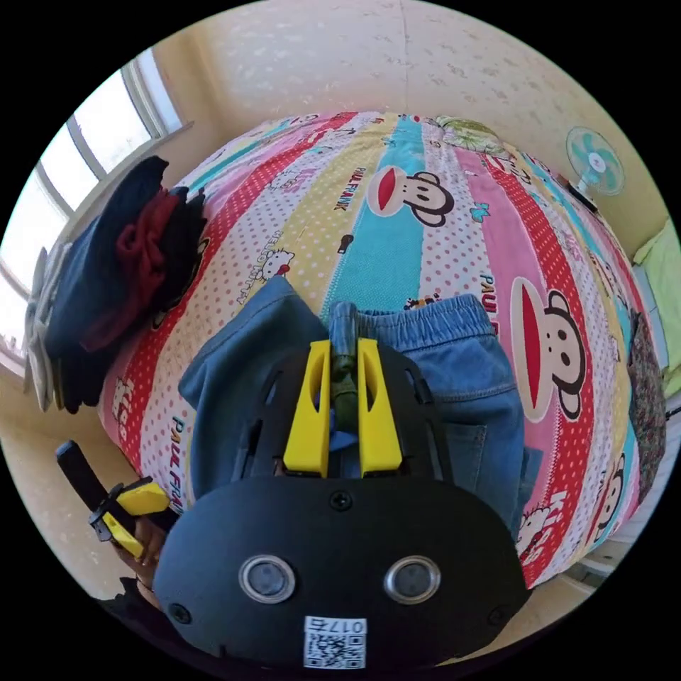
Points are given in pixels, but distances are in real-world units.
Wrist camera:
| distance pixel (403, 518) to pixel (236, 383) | 0.19m |
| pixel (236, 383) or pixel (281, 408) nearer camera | Pixel (281, 408) |
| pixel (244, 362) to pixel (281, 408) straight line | 0.13m |
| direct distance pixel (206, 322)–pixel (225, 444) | 0.17m |
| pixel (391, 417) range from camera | 0.07m |
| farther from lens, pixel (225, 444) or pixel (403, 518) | Pixel (225, 444) |
